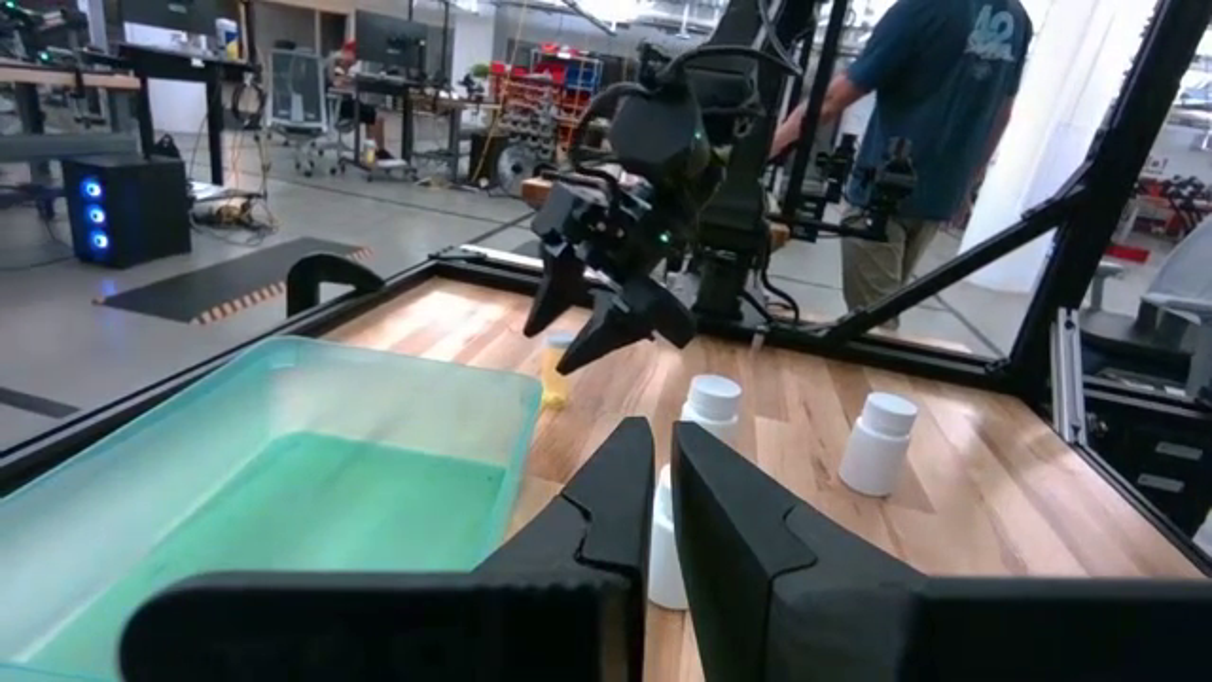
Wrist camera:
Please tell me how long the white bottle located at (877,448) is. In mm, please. Maybe 79 mm.
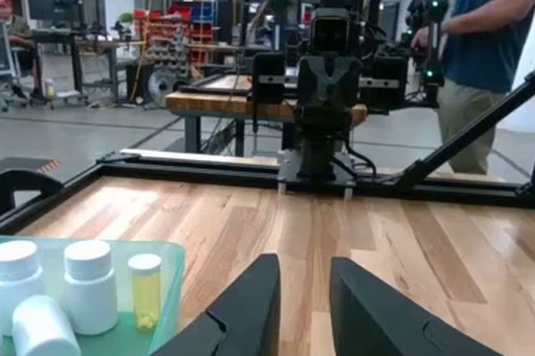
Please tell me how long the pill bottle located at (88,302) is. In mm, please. Maybe 77 mm.
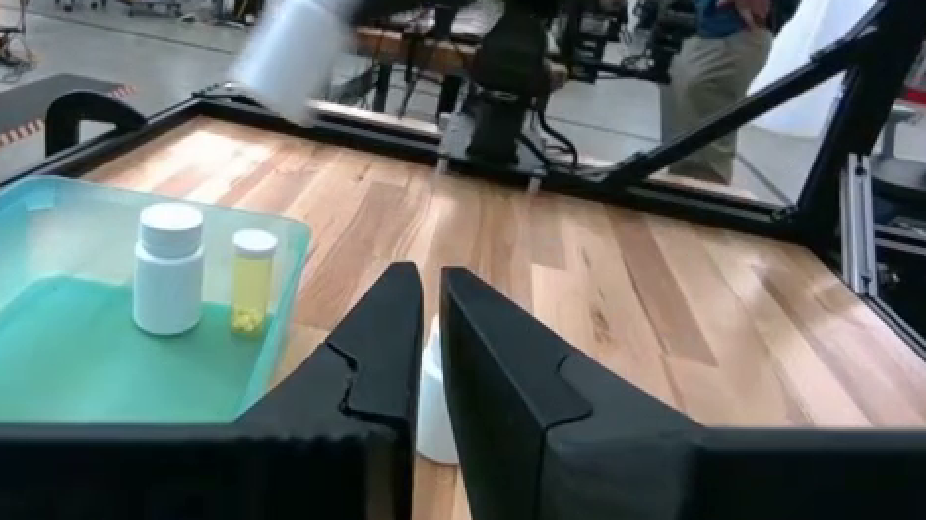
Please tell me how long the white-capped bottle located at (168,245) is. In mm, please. Maybe 79 mm.
